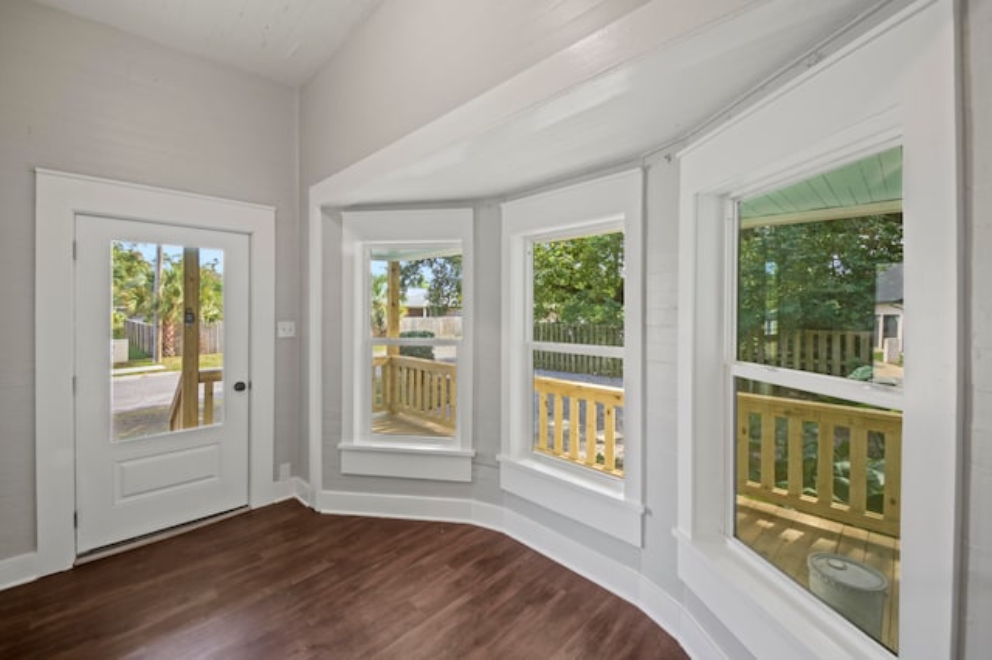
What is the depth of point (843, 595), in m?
1.299
